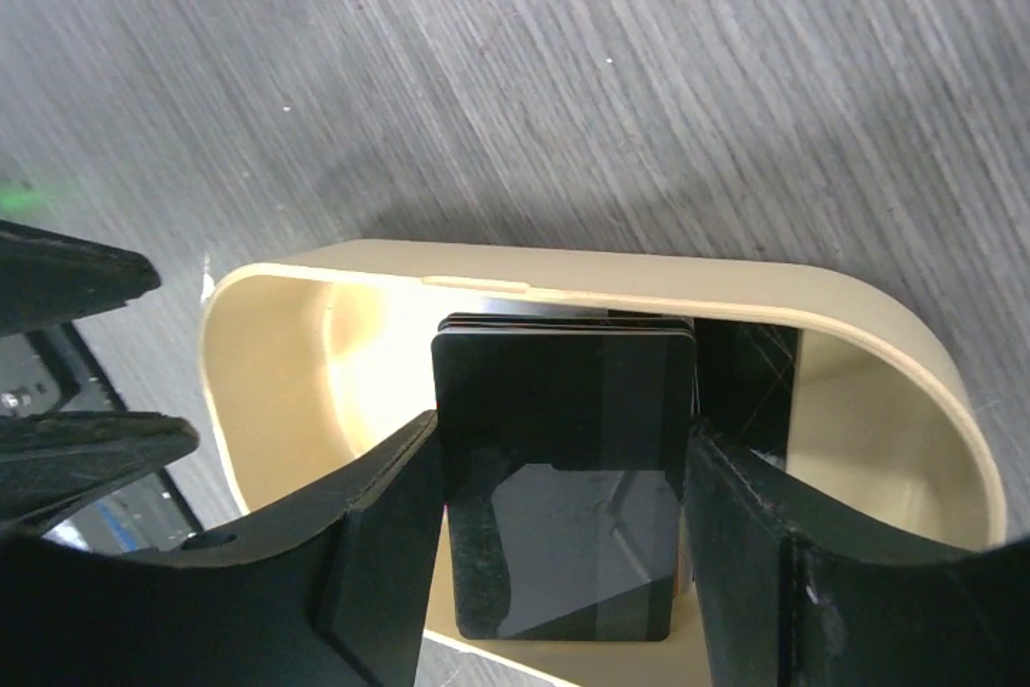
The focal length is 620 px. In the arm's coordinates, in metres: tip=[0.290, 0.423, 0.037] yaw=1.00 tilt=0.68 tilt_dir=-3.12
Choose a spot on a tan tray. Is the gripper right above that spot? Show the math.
Tan tray: pixel (322, 318)
Spot straight below the gripper: (562, 426)
Gap right in the picture ~ -0.095 m
Gap up in the picture ~ 0.011 m
Picture right, in the arm's axes = (cos(yaw), sin(yaw)) = (cos(1.00), sin(1.00)) = (0.540, 0.841)
Picture up, in the arm's axes = (-sin(yaw), cos(yaw)) = (-0.841, 0.540)
Move = gap right * picture right + gap up * picture up = -0.095 * (0.540, 0.841) + 0.011 * (-0.841, 0.540) = (-0.061, -0.074) m
Target = tip + move = (0.290, 0.423) + (-0.061, -0.074) = (0.229, 0.349) m
Distance to move = sqrt((-0.061)**2 + (-0.074)**2) = 0.096 m
Lined up (within 0.02 m)? 0.096 >= 0.02, so no
